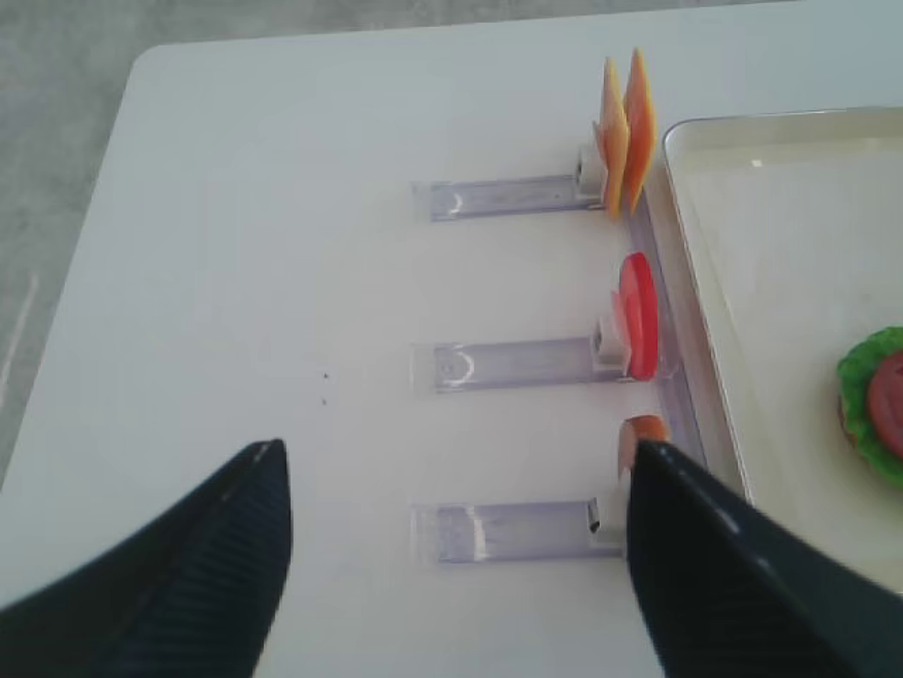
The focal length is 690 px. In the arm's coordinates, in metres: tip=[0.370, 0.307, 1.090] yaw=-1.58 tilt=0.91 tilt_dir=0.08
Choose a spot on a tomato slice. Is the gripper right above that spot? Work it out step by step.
Tomato slice: pixel (638, 288)
Where the gripper would land: (513, 644)
Gap right in the picture ~ 0.084 m
Gap up in the picture ~ 0.180 m
Picture right, in the arm's axes = (cos(yaw), sin(yaw)) = (cos(-1.58), sin(-1.58)) = (-0.009, -1.000)
Picture up, in the arm's axes = (-sin(yaw), cos(yaw)) = (1.000, -0.009)
Move = gap right * picture right + gap up * picture up = 0.084 * (-0.009, -1.000) + 0.180 * (1.000, -0.009) = (0.179, -0.086) m
Target = tip + move = (0.370, 0.307) + (0.179, -0.086) = (0.549, 0.221) m
Length of the move = sqrt(0.179**2 + (-0.086)**2) = 0.199 m
Lined up (within 0.02 m)? 0.199 >= 0.02, so no
